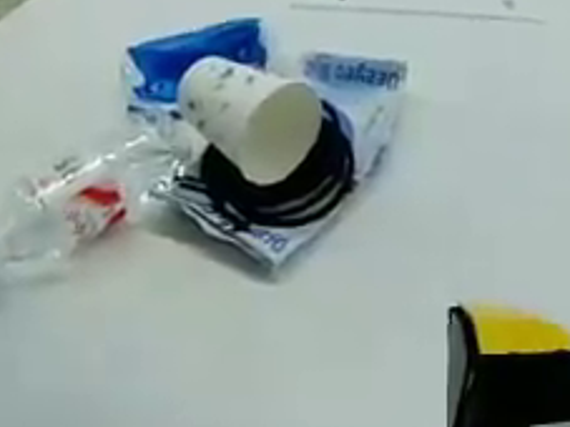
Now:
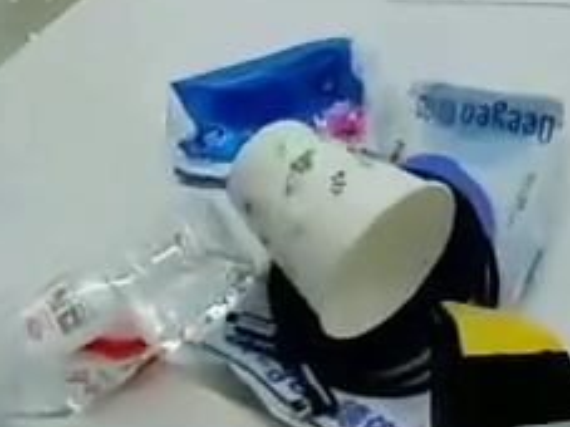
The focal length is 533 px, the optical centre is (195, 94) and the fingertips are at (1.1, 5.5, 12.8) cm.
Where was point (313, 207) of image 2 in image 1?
[234, 93]
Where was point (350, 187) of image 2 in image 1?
[256, 81]
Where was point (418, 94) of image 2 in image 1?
[305, 61]
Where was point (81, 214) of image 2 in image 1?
[54, 137]
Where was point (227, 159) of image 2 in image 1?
[168, 99]
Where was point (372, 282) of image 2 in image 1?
[275, 148]
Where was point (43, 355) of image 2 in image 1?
[46, 203]
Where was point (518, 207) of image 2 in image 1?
[370, 124]
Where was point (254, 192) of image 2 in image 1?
[195, 93]
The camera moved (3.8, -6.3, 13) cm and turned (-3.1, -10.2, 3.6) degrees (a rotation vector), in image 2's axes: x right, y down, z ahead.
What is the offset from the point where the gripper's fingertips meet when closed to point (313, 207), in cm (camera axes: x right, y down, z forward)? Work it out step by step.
Same point in image 1: (234, 93)
Lens distortion: small
Corrected for the turn = (234, 93) rotated by (3.1, 10.2, -3.6) degrees = (331, 58)
Disparity in y = 58 − 207 = -149 px
Pixels from centre = 58 − 94 = -36 px
Depth = (focal length × move down − pixels from centre × move ahead) ÷ disparity = (533 × (-6.3) − (-36) × 13) ÷ (-149) = (-3357.9 − (-468)) ÷ (-149) = -2889.9 ÷ (-149) = 19.4 cm
Right of the camera ≈ 4.5 cm
Down from the camera ≈ 4.3 cm
Offset = (right, down, depth) − fingertips = (4.5, 4.3, 19.4) − (1.1, 5.5, 12.8) = (3.4, -1.2, 6.6) cm
If I closed now, would that point be between the fingertips? no
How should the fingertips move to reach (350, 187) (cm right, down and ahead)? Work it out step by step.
Same point in image 1: (256, 81)
Lens distortion: small
Corrected for the turn = (256, 81) rotated by (3.1, 10.2, -3.6) degrees = (354, 44)
Disparity in y = 44 − 187 = -143 px
Pixels from centre = 44 − 94 = -50 px
Depth = (focal length × move down − pixels from centre × move ahead) ÷ disparity = (533 × (-6.3) − (-50) × 13) ÷ (-143) = (-3357.9 − (-650)) ÷ (-143) = -2707.9 ÷ (-143) = 18.9 cm
Right of the camera ≈ 5.8 cm
Down from the camera ≈ 3.5 cm
Offset = (right, down, depth) − fingertips = (5.8, 3.5, 18.9) − (1.1, 5.5, 12.8) = (4.7, -2.0, 6.1) cm
If I closed now, would that point be between the fingertips? no
